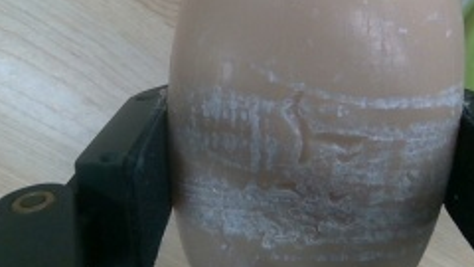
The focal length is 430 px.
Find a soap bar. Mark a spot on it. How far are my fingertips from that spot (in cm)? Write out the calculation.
Where the fingertips would meet: at (313, 127), depth ~ 11.2 cm
Soap bar: at (316, 95), depth ~ 6.7 cm
Forward = object depth - fingertip depth = 6.7 - 11.2 = -4.5 cm
Right of the fingertips ~ -0.3 cm
Down from the fingertips ~ -0.8 cm
Straight-line distance = sqrt(forward**2 + right**2 + down**2) = sqrt((-4.5)**2 + (-0.3)**2 + (-0.8)**2) = 4.6 cm
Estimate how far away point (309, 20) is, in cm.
6.4
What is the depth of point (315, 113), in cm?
6.7
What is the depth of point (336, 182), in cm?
7.2
